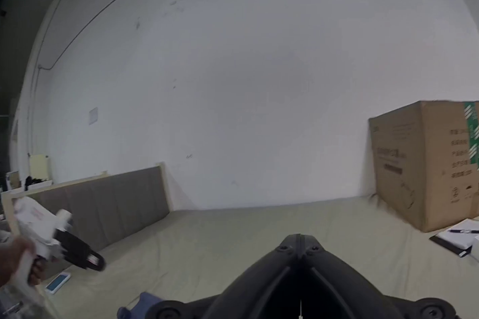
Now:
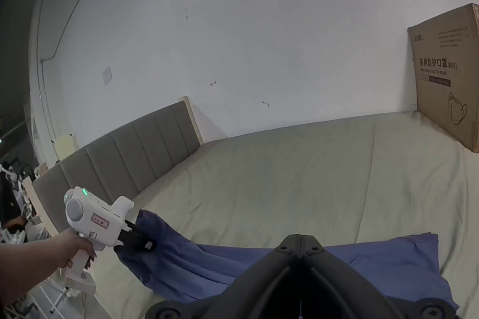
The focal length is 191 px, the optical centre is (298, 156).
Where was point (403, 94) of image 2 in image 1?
[362, 180]
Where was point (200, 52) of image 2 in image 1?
[182, 122]
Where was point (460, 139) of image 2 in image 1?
[411, 221]
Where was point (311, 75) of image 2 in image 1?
[279, 161]
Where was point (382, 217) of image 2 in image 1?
hidden
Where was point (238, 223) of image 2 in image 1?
[202, 293]
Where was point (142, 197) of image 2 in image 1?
[111, 251]
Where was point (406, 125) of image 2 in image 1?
[363, 209]
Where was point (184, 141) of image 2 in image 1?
[155, 206]
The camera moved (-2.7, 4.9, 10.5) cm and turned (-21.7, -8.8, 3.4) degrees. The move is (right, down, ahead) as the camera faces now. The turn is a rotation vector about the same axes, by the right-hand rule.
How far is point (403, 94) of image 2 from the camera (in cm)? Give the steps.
In image 1: (362, 180)
Lens distortion: too large to triangulate
Estimated depth ≈ 98.8 cm
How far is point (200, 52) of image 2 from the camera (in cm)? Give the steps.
In image 1: (182, 122)
Lens distortion: too large to triangulate
Estimated depth ≈ 105.8 cm
